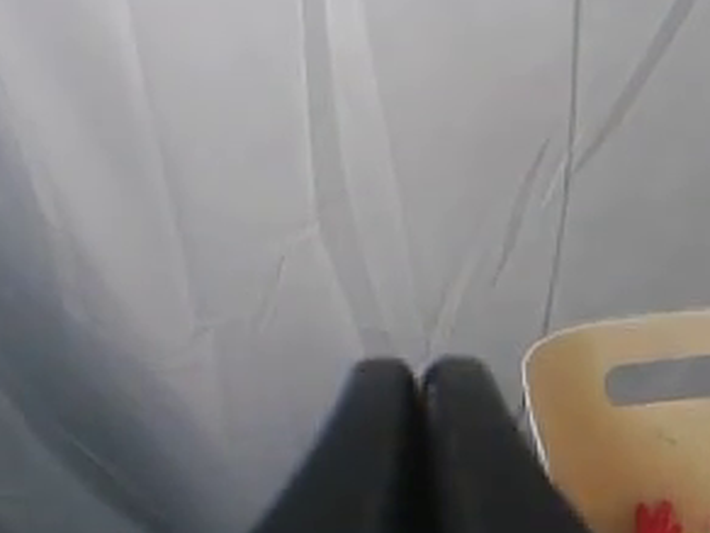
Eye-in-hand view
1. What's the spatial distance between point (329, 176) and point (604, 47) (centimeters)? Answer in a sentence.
The distance is about 19.9 cm.
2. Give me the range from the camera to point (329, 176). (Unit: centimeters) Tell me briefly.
Looks like 79.5 cm.
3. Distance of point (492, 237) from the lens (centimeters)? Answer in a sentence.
The camera is 81.1 cm from point (492, 237).
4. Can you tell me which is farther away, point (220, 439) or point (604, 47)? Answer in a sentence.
Point (220, 439) lies farther out.
